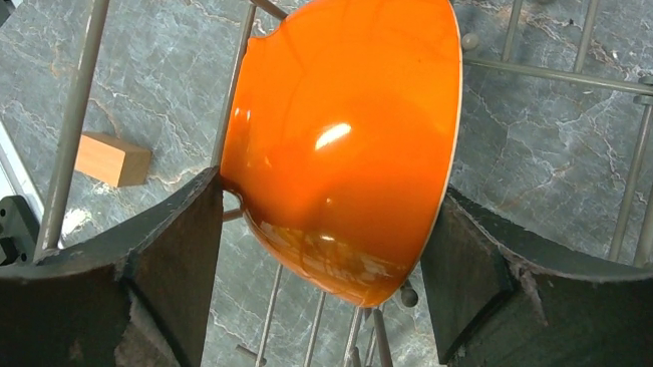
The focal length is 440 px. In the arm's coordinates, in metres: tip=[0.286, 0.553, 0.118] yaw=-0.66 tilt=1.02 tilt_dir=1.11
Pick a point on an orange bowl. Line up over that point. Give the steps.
Orange bowl: at (337, 158)
Going straight down, the gripper lands at: (320, 176)
Gap right in the image ≈ 0.016 m
Gap up in the image ≈ 0.004 m
Image right, in the arm's axes = (cos(yaw), sin(yaw)) = (cos(-0.66), sin(-0.66)) = (0.790, -0.613)
Image up, in the arm's axes = (-sin(yaw), cos(yaw)) = (0.613, 0.790)
Move = gap right * image right + gap up * image up = 0.016 * (0.790, -0.613) + 0.004 * (0.613, 0.790) = (0.015, -0.007) m
New position = tip + move = (0.286, 0.553) + (0.015, -0.007) = (0.301, 0.546) m
Length of the move = sqrt(0.015^2 + (-0.007)^2) = 0.017 m
Lined up already (within 0.02 m)? 0.017 < 0.02, so yes
